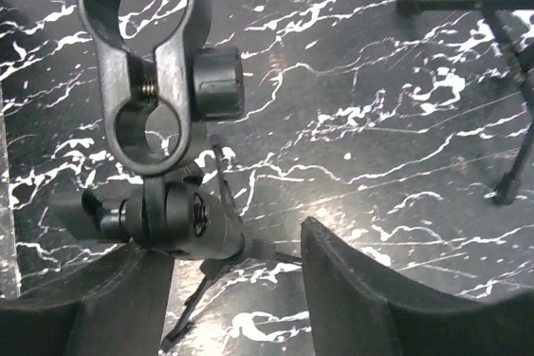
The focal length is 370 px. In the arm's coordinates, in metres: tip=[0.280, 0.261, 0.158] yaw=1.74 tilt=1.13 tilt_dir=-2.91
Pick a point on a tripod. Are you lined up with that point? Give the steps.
Tripod: pixel (524, 59)
Going straight down, the gripper lands at: (237, 226)
Error right in the image ≈ 0.199 m
Error up in the image ≈ 0.137 m
Image right, in the arm's axes = (cos(yaw), sin(yaw)) = (cos(1.74), sin(1.74)) = (-0.168, 0.986)
Image up, in the arm's axes = (-sin(yaw), cos(yaw)) = (-0.986, -0.168)
Move = error right × image right + error up × image up = 0.199 × (-0.168, 0.986) + 0.137 × (-0.986, -0.168) = (-0.169, 0.173) m
Target = tip + move = (0.280, 0.261) + (-0.169, 0.173) = (0.111, 0.434) m
Distance to move = √((-0.169)² + 0.173²) = 0.242 m
Lined up (within 0.02 m)? 0.242 ≥ 0.02, so no
